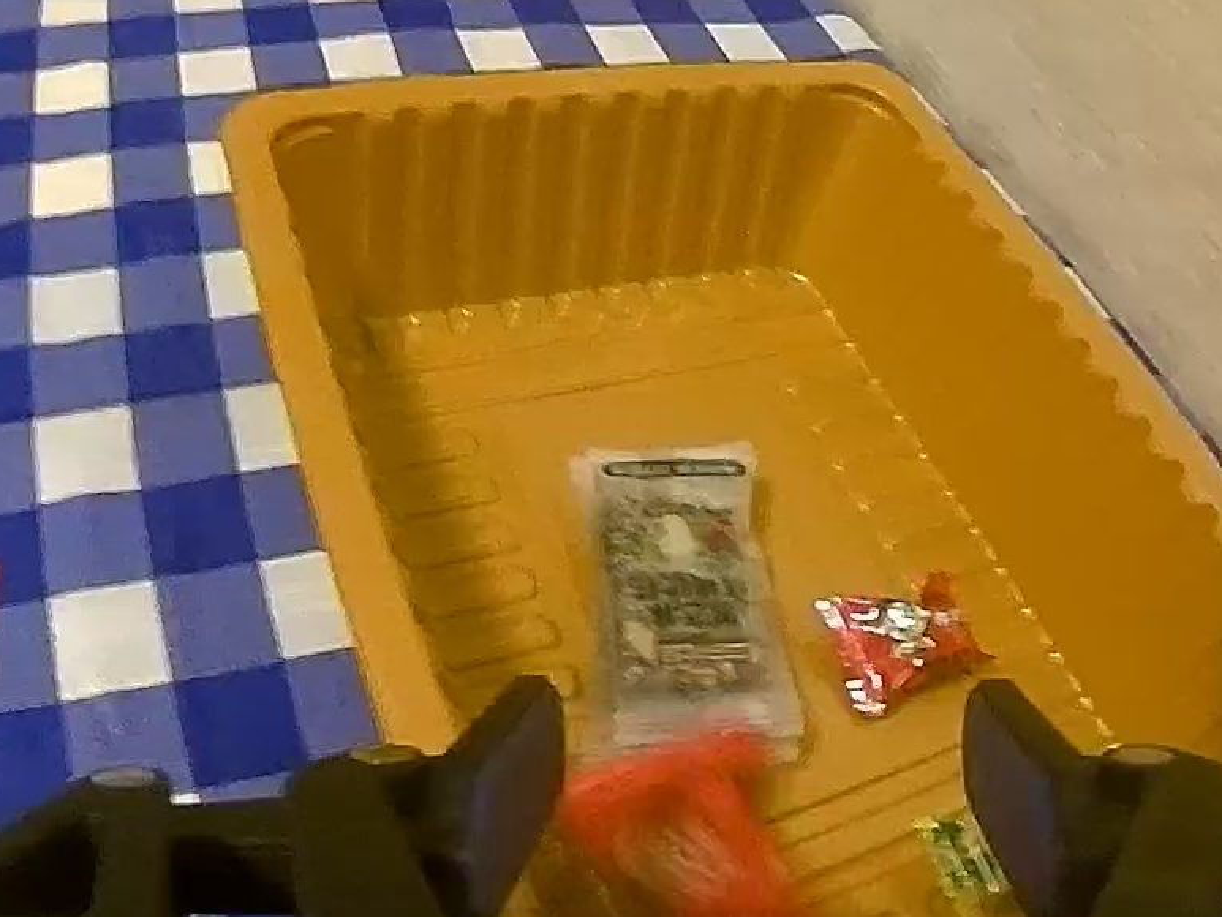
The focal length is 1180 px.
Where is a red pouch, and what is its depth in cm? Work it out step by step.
Pixel: (892, 645)
Edge pixels: (840, 660), (962, 618)
Apparent size = √((962 - 840)² + (660 - 618)²) = 129 px
Real size ≈ 3.3 cm
Distance from the camera = focal length × real size / apparent size = 1180 × 3.3 / 129 = 30.2 cm
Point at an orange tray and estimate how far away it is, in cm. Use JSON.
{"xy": [524, 274], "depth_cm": 34.3}
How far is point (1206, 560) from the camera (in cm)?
28.3
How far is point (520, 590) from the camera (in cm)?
28.4
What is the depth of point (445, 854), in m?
0.090
